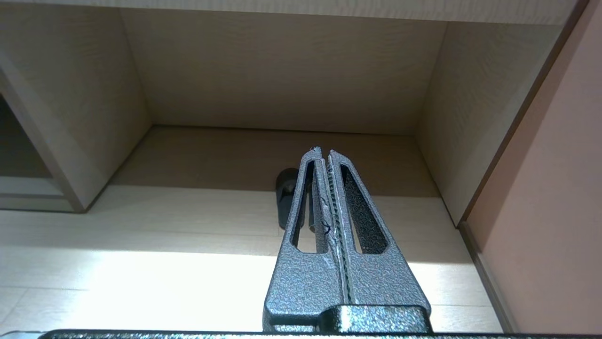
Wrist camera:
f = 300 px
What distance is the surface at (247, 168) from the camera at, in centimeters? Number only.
114
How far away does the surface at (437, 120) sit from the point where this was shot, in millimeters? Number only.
1098
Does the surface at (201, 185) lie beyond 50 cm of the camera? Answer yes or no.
yes
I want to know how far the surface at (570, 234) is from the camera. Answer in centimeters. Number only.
56
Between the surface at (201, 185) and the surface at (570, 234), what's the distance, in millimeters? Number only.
1000
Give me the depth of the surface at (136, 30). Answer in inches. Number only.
44
